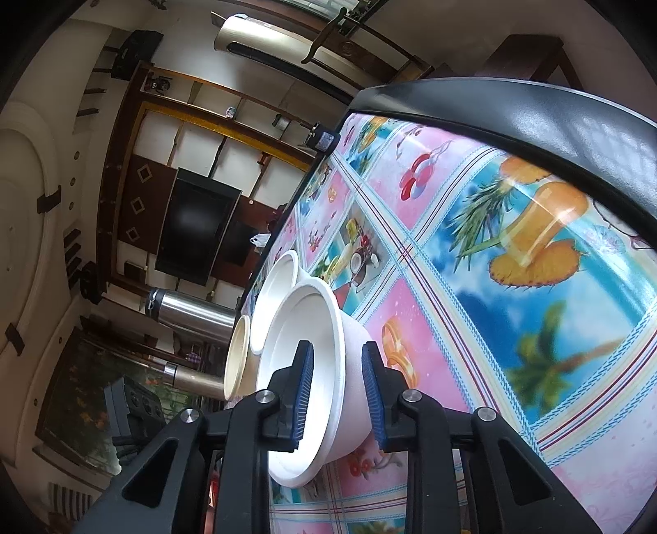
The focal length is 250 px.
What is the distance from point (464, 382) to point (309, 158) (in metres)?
2.308

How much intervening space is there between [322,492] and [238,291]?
301.2 cm

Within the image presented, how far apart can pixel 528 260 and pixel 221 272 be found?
2.952 m

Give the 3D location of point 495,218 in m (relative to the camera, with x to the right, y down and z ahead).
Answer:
(0.081, -0.033, 0.107)

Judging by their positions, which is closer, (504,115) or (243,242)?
(504,115)

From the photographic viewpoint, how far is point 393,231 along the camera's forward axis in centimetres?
18.9

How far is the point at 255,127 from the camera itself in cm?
180.0

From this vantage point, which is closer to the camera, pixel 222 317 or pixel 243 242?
pixel 222 317

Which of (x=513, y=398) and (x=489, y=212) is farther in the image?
(x=489, y=212)

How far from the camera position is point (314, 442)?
0.160m

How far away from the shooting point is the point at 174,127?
1.644m

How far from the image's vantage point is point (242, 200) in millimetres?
2249

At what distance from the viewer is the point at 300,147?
200.1 centimetres

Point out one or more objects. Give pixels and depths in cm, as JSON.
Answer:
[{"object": "steel flask", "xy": [189, 314], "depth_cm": 64.0}]

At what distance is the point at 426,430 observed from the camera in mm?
60

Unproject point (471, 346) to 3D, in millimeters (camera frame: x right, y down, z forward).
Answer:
(63, 29, 103)

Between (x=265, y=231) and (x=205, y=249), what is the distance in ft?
2.223

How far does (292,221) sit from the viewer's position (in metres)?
0.536
